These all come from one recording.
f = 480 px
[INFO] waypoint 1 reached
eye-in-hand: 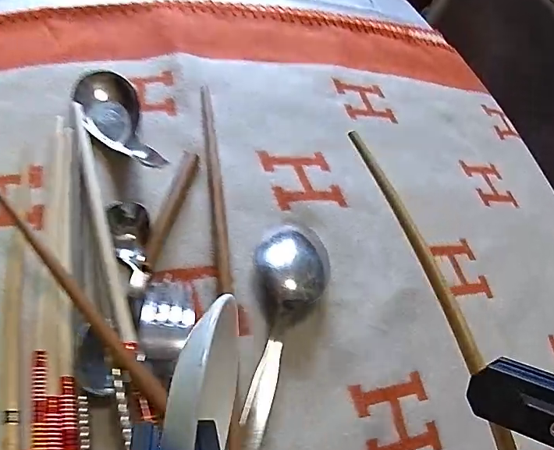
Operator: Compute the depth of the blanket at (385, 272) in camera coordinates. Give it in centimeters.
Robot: 27.4 centimeters
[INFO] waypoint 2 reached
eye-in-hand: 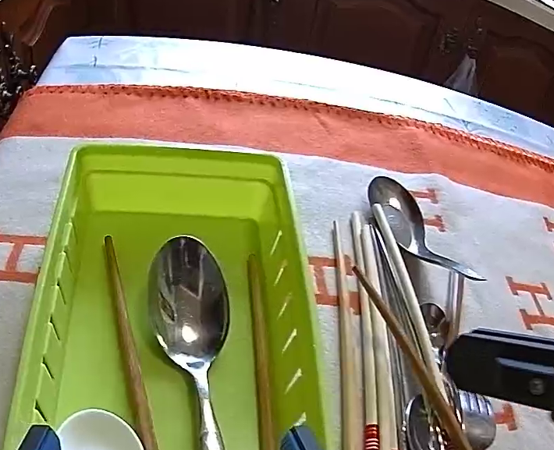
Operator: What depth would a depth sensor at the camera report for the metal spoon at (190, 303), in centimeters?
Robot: 21.5 centimeters
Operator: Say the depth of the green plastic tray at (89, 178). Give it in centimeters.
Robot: 26.1 centimeters
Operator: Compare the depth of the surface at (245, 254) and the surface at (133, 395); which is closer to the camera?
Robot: the surface at (133, 395)
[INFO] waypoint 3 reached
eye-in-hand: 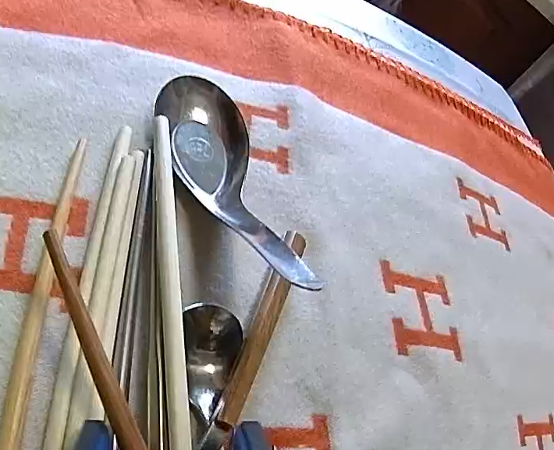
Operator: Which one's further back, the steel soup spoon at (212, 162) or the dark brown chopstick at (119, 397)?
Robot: the steel soup spoon
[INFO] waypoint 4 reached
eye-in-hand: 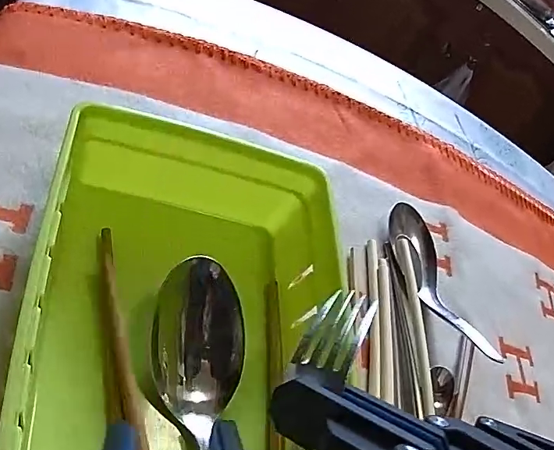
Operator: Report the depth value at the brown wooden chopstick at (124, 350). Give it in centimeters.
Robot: 17.1 centimeters
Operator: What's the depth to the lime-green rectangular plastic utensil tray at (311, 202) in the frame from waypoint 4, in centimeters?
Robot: 22.8 centimeters
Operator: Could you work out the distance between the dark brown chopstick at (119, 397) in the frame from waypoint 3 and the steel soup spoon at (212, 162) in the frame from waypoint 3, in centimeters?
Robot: 10.9 centimeters
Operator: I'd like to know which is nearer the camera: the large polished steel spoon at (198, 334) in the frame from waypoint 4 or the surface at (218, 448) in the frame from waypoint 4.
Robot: the surface at (218, 448) in the frame from waypoint 4
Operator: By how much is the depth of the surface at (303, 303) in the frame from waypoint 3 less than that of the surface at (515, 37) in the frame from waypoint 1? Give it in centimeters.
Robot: 60.5 centimeters
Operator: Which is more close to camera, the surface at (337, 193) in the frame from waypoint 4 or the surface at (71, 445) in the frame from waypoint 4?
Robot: the surface at (71, 445) in the frame from waypoint 4
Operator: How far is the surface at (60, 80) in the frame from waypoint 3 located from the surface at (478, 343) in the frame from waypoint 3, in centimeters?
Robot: 23.3 centimeters
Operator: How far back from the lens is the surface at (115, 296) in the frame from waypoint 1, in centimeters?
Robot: 19.8 centimeters
